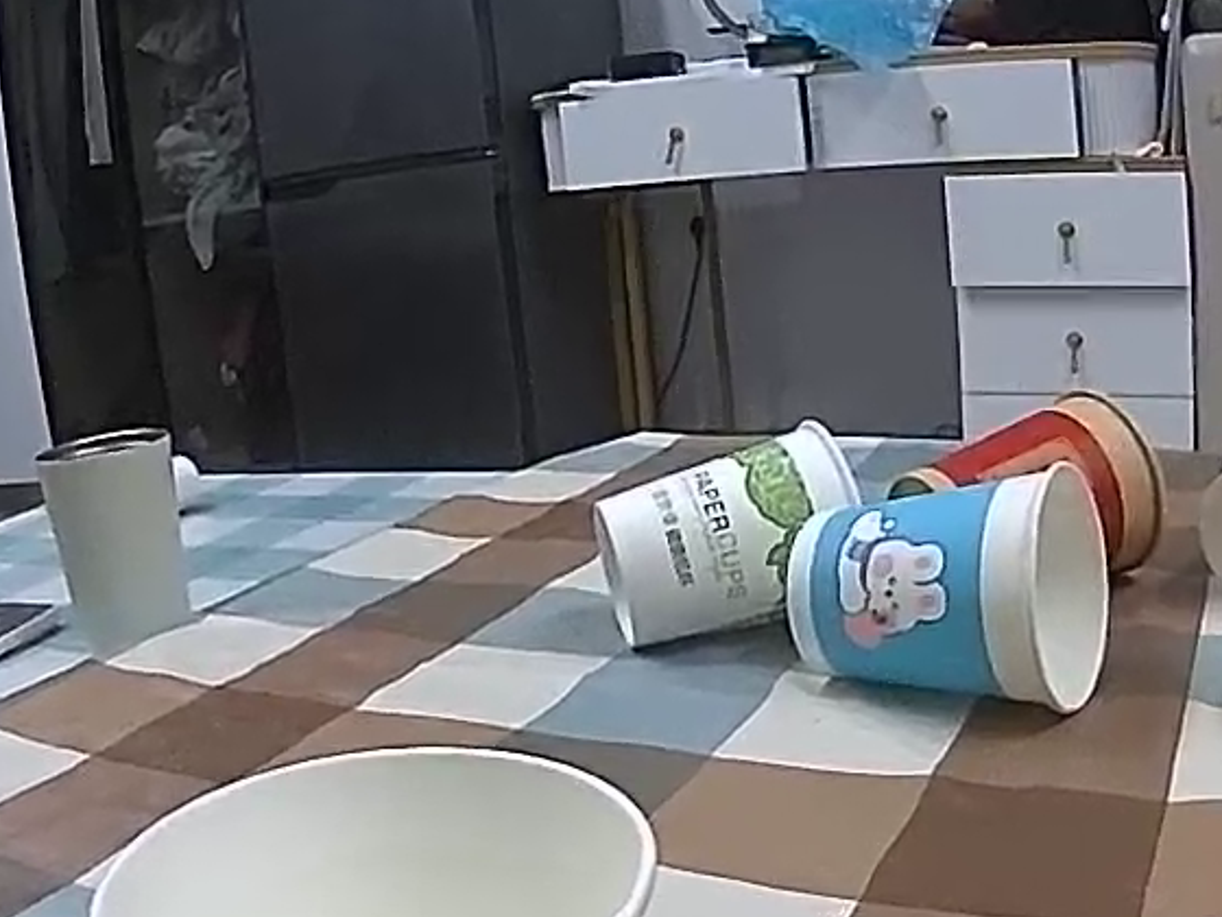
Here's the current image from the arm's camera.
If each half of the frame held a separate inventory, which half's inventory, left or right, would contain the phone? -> Left.
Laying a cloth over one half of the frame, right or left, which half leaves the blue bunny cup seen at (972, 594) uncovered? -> Left.
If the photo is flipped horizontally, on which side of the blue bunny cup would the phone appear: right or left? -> Right.
